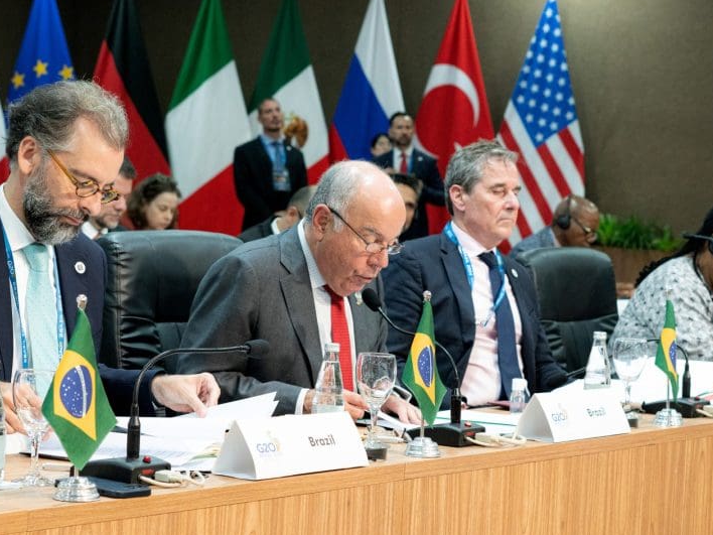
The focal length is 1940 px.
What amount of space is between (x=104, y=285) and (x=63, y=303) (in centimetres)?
32

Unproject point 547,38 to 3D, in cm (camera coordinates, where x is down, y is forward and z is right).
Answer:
(-167, 1408, 139)

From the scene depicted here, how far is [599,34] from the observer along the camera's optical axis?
14.4 metres

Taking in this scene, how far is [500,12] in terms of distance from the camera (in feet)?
49.6

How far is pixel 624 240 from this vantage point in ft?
44.3

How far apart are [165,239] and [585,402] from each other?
5.46ft

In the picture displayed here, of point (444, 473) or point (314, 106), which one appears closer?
point (444, 473)

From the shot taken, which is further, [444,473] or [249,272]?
[249,272]

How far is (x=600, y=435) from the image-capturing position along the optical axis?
4.17 meters

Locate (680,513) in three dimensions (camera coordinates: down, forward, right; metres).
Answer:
(0.58, 4.58, 0.77)

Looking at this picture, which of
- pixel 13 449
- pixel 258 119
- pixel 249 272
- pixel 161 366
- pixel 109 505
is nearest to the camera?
pixel 109 505

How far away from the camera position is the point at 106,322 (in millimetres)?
5286

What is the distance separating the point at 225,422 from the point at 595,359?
1673 millimetres

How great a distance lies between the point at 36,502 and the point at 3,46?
14.6 metres

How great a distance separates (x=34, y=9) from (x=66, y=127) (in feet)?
30.7

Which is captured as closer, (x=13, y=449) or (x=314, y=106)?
(x=13, y=449)

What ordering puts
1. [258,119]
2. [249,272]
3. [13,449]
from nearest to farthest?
[13,449] < [249,272] < [258,119]

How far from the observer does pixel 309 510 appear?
312 cm

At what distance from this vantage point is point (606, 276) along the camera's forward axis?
725 centimetres

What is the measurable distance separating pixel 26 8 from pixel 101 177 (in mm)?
13439

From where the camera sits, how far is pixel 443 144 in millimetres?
14141

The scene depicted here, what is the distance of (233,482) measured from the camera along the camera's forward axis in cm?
297

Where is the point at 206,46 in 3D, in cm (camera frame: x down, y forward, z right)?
(-161, 1414, -109)
